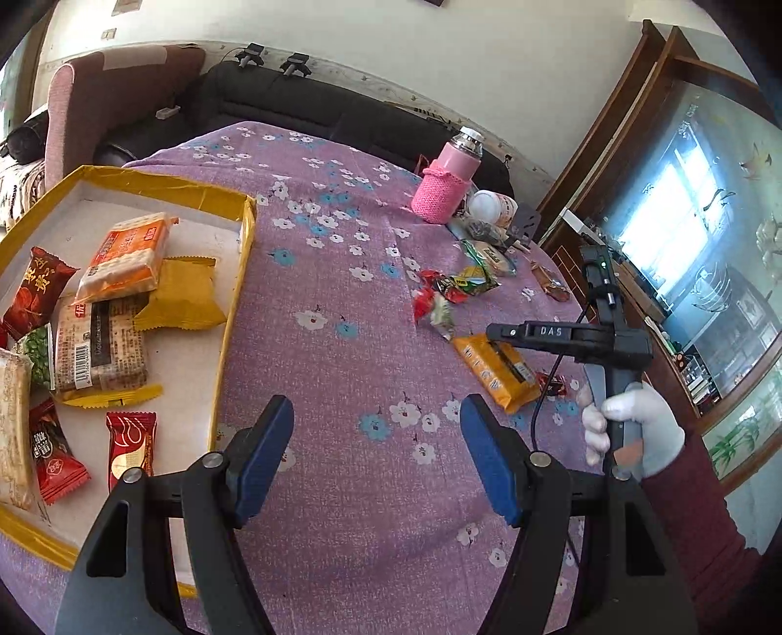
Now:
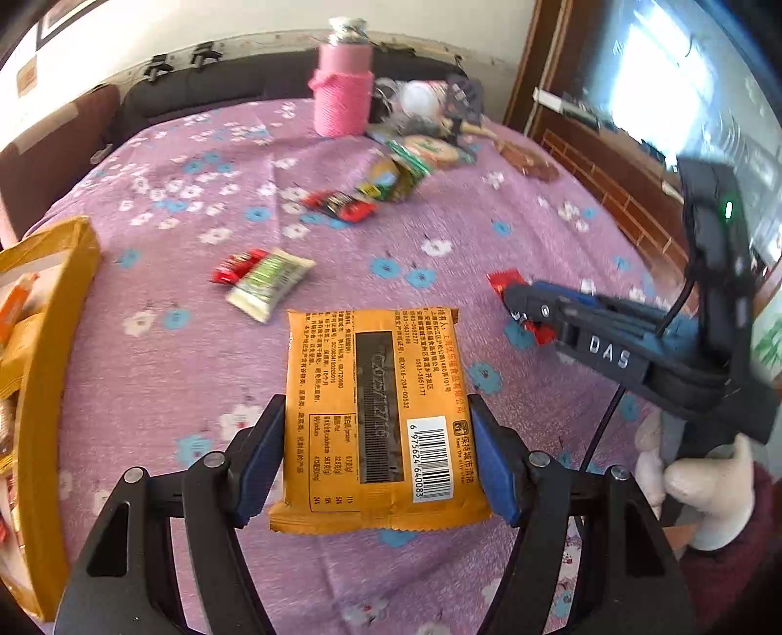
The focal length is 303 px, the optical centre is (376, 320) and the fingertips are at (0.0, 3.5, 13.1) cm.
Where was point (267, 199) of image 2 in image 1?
[394, 260]
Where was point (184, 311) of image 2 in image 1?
[351, 326]
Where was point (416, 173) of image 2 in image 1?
[493, 282]
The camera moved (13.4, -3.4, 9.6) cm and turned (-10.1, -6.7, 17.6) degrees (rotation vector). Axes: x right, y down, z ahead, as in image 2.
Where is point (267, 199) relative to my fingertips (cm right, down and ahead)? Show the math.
Match in image 1: (394, 260)
Lens distortion: too large to triangulate
Depth ≈ 25.6 cm
Right of the camera ≈ -10.3 cm
Down from the camera ≈ -11.5 cm
Offset = (right, down, depth) - fingertips = (-10.3, -11.5, 25.6) - (0.0, 3.5, 13.1) = (-10.3, -15.0, 12.5) cm
Between the fingers? no
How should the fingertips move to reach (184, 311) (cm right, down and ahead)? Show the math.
Match in image 1: (351, 326)
Lens distortion: too large to triangulate
Depth ≈ 17.3 cm
Right of the camera ≈ -12.9 cm
Down from the camera ≈ -0.6 cm
Offset = (right, down, depth) - fingertips = (-12.9, -0.6, 17.3) - (0.0, 3.5, 13.1) = (-12.9, -4.1, 4.2) cm
Between the fingers? no
